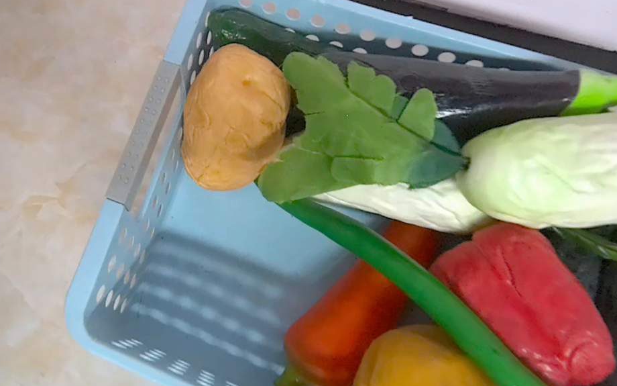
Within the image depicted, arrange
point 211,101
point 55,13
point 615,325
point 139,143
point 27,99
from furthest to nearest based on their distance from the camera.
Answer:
point 55,13
point 27,99
point 615,325
point 211,101
point 139,143

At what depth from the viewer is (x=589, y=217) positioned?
236mm

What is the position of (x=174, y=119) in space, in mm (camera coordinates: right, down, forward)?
(-80, -41, 255)

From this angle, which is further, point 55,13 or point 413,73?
point 55,13

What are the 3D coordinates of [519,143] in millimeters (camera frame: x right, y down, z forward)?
(87, -20, 228)

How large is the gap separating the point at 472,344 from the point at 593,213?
73mm

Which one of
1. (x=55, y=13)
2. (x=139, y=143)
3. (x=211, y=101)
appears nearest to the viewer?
(x=139, y=143)

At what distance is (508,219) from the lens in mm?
243

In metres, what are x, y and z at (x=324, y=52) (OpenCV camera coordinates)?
(0.006, -0.076, 0.269)

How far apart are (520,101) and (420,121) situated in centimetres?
4.7

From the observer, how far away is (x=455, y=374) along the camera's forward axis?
0.227 metres

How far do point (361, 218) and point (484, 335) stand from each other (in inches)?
4.02

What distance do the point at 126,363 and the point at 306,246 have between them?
14.4cm

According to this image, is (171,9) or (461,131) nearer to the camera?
(461,131)

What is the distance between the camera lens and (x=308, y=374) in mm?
246

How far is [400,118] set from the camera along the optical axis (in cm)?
23.4

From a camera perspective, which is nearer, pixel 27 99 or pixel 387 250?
pixel 387 250

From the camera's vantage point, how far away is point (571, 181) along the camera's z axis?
8.93 inches

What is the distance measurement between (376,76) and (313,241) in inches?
4.33

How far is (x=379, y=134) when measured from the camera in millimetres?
225

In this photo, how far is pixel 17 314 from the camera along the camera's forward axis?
0.254 metres

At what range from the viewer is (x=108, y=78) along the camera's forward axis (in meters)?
0.314

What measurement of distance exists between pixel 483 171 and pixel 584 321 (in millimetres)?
74
